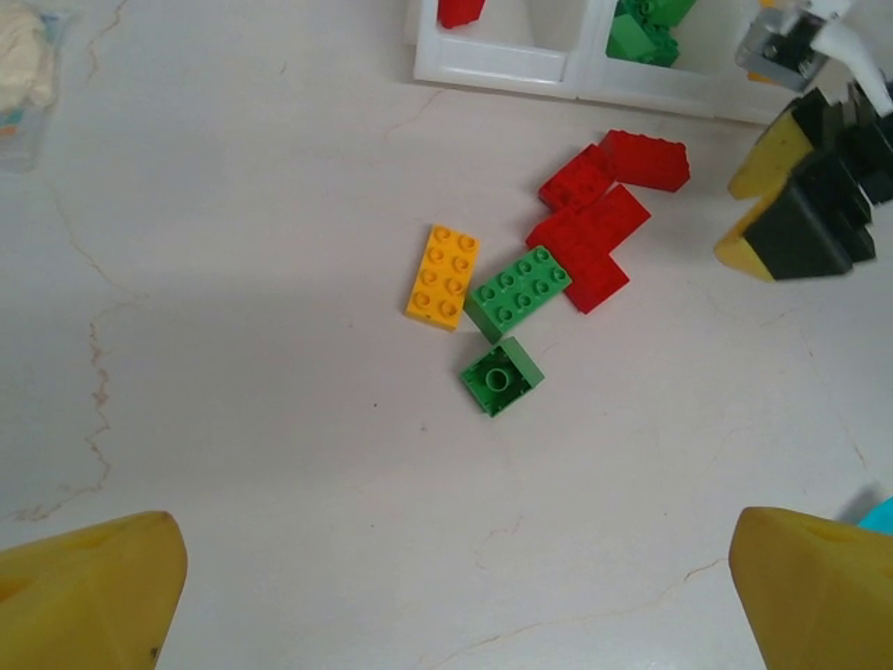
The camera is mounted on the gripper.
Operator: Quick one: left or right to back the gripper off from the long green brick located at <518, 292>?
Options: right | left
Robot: left
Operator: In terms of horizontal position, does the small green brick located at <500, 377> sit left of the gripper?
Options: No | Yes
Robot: No
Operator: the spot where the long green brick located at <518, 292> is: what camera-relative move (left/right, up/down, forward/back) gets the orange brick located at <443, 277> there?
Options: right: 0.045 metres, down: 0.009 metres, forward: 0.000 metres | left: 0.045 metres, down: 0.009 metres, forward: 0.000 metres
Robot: right: 0.045 metres, down: 0.009 metres, forward: 0.000 metres
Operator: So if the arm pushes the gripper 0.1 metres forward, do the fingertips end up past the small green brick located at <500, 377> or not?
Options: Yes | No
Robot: No
